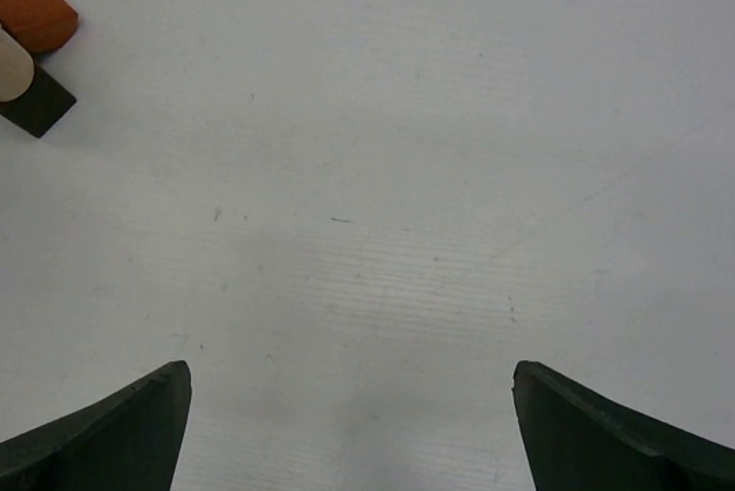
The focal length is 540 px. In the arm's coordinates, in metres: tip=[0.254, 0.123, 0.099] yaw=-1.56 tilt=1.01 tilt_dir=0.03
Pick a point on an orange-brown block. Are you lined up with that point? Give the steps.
Orange-brown block: at (36, 15)
Where the gripper would land if it went straight down: (367, 366)
Gap right in the picture ≈ -0.165 m
Gap up in the picture ≈ 0.175 m
Picture right, in the arm's axes = (cos(yaw), sin(yaw)) = (cos(-1.56), sin(-1.56)) = (0.011, -1.000)
Picture up, in the arm's axes = (-sin(yaw), cos(yaw)) = (1.000, 0.011)
Move = gap right × picture right + gap up × picture up = -0.165 × (0.011, -1.000) + 0.175 × (1.000, 0.011) = (0.173, 0.167) m
Target = tip + move = (0.254, 0.123) + (0.173, 0.167) = (0.427, 0.290) m
Length of the move = √(0.173² + 0.167²) = 0.240 m
Lined up (within 0.02 m)? 0.240 ≥ 0.02, so no
